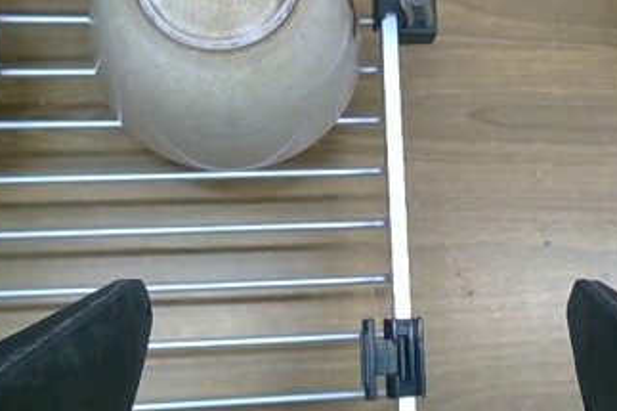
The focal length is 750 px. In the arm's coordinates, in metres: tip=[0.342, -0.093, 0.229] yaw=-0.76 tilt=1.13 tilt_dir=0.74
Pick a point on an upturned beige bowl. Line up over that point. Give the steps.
Upturned beige bowl: at (226, 25)
Going straight down, the gripper lands at: (310, 354)
Gap right in the picture ≈ -0.038 m
Gap up in the picture ≈ 0.111 m
Picture right, in the arm's axes = (cos(yaw), sin(yaw)) = (cos(-0.76), sin(-0.76)) = (0.725, -0.689)
Picture up, in the arm's axes = (-sin(yaw), cos(yaw)) = (0.689, 0.725)
Move = gap right × picture right + gap up × picture up = -0.038 × (0.725, -0.689) + 0.111 × (0.689, 0.725) = (0.049, 0.107) m
Goal = tip + move = (0.342, -0.093) + (0.049, 0.107) = (0.391, 0.014) m
Length of the move = √(0.049² + 0.107²) = 0.118 m
Lined up before the move (within 0.02 m)? 0.118 ≥ 0.02, so no
